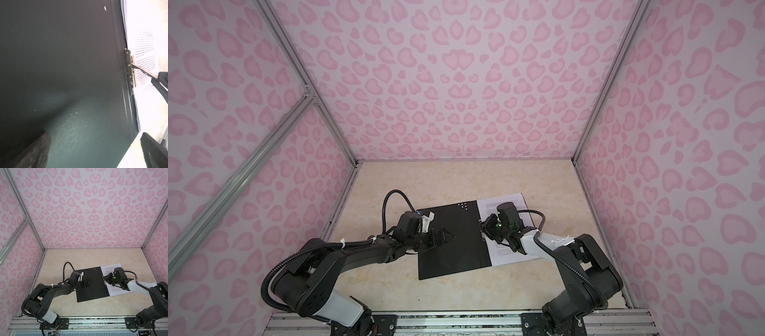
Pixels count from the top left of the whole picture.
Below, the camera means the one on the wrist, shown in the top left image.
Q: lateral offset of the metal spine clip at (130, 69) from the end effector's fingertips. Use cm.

Right 8.1 centimeters

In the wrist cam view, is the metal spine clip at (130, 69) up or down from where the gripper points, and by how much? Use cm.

Up 2.0 centimeters

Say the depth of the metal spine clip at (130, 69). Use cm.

20.8 centimeters

